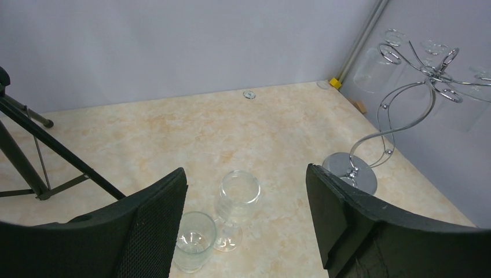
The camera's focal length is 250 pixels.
### After a vertical flip (top swapped with bottom), which half of the image would the tripod leg at (9, 147) be in, right or left? Answer in JSON.
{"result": "left"}

### Suppose the image is mirrored across its horizontal midline. Is the tripod leg at (9, 147) then right or left of centre? Answer in JSON.
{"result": "left"}

